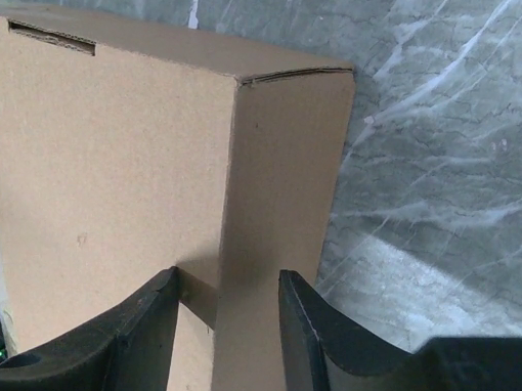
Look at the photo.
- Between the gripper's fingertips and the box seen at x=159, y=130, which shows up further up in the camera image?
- the box seen at x=159, y=130
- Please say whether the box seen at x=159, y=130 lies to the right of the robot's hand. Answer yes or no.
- no
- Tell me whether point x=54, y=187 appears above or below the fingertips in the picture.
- above
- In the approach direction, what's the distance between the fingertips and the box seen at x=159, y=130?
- 1.0 in
